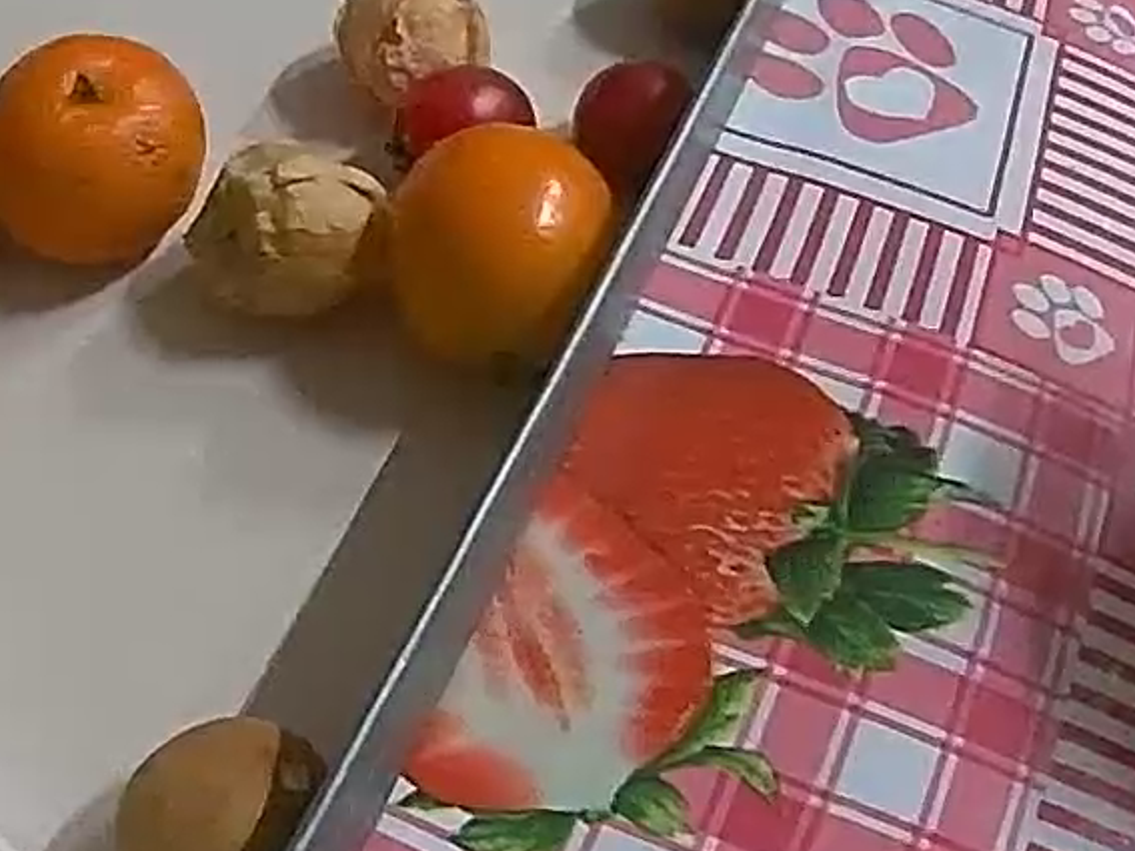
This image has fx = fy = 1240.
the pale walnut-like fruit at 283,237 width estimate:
1.1 in.
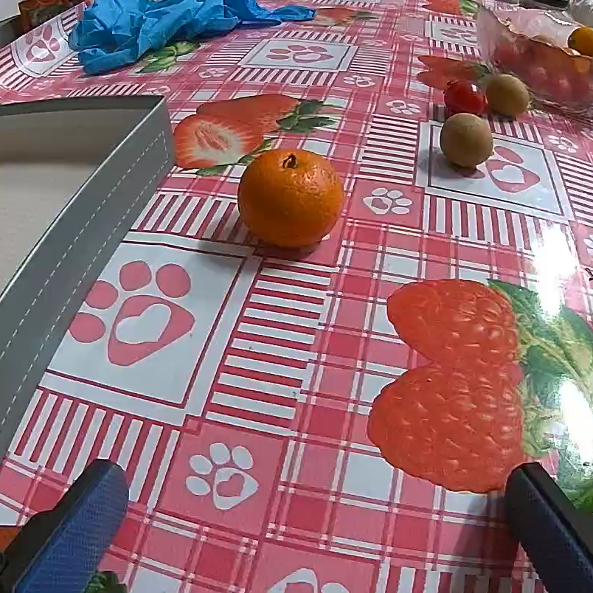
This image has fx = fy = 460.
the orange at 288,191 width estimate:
1.4 in.
